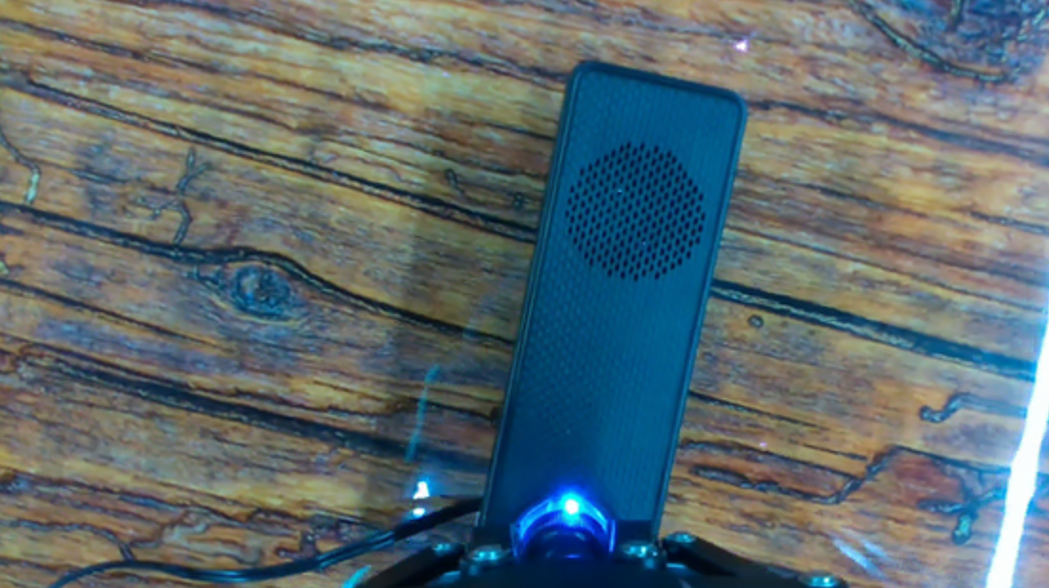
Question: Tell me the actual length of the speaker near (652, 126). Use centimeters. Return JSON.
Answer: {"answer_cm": 13.8}

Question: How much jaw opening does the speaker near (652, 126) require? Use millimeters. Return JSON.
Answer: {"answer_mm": 58}

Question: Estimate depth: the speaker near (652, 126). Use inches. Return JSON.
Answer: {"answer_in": 10.8}

